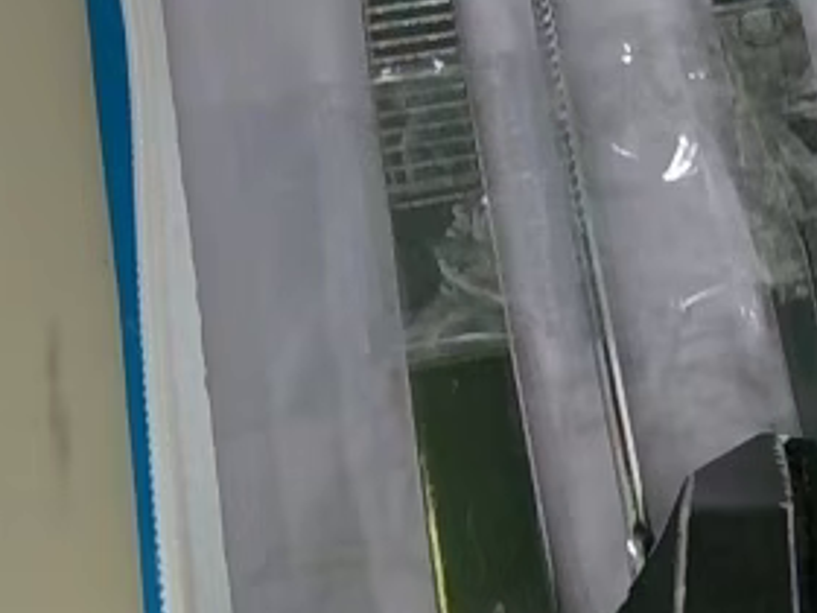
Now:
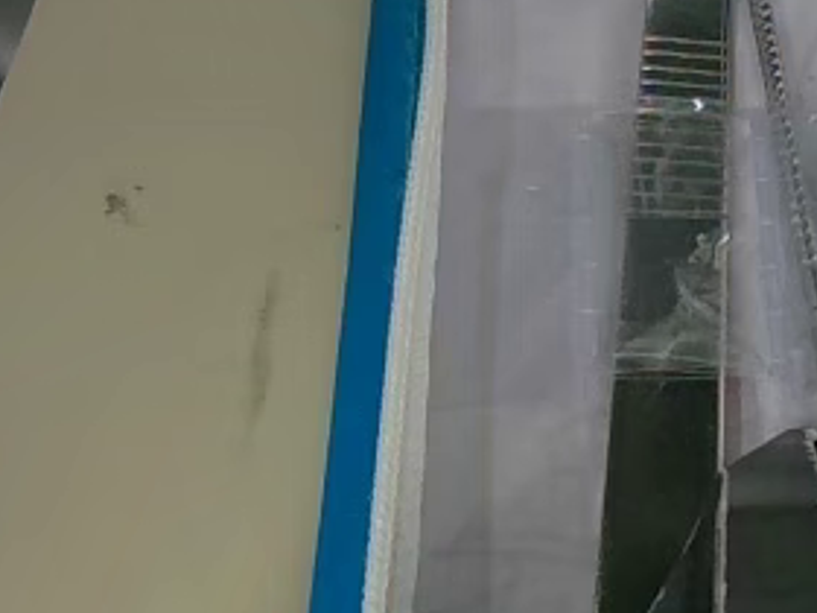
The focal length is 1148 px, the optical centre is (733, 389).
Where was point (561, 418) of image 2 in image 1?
[352, 424]
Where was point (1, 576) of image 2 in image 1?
out of view
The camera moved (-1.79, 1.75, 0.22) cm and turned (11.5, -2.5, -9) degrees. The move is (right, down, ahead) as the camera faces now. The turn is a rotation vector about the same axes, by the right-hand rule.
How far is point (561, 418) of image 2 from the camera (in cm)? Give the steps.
In image 1: (352, 424)
Lens distortion: small
With the camera's turn undone = (352, 424) rotated by (-11.5, 2.5, 9) degrees = (380, 599)
Disparity in x = 380 − 561 = -181 px
Pixels from centre = 380 − 733 = -353 px
Depth = (focal length × move right − pixels from centre × move ahead) ÷ disparity = (1148 × (-1.79) − (-353) × 0.22) ÷ (-181) = (-2054.92 − (-77.66)) ÷ (-181) = -1977.26 ÷ (-181) = 10.9 cm
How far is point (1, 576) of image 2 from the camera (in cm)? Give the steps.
In image 1: out of view, so can't triangulate
Depth by eye ≈ 10.3 cm
